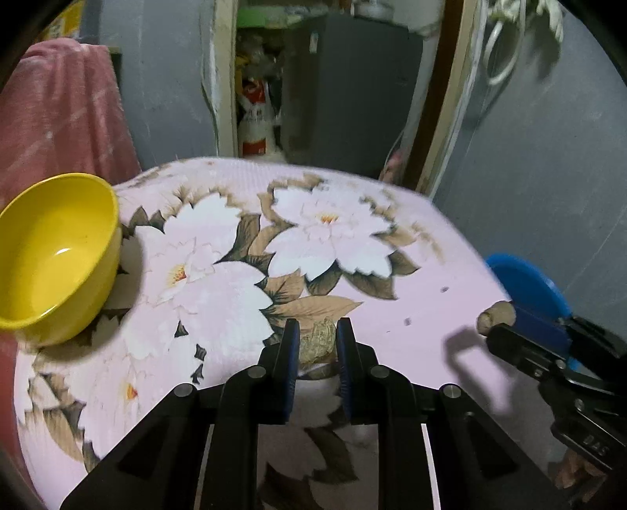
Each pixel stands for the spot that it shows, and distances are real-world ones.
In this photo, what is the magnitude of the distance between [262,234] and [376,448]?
164mm

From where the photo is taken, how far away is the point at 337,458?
0.323 ft

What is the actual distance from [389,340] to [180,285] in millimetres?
149

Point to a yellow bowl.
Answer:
(51, 255)

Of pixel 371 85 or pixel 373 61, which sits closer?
pixel 373 61

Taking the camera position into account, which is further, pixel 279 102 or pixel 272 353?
pixel 279 102

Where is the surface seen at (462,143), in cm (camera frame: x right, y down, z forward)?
(54.3, -44.6, 68.2)

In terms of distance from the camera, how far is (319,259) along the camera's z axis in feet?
0.576

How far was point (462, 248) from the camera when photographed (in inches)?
8.83

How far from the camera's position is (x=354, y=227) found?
19.3 centimetres

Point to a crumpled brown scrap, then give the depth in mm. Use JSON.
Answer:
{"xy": [318, 340], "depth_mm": 148}

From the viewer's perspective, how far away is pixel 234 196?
0.188 metres

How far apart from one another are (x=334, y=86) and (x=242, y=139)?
743mm

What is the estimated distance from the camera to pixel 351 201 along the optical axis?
21.4cm

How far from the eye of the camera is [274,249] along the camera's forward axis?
0.566ft

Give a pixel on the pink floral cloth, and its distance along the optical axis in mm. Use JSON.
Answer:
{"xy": [423, 310], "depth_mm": 167}

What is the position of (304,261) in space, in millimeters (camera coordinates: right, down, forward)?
(-7, -2, 173)

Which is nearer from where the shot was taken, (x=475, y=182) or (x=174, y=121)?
(x=174, y=121)

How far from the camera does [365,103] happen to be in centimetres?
85.6

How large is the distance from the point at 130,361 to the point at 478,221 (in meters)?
1.011
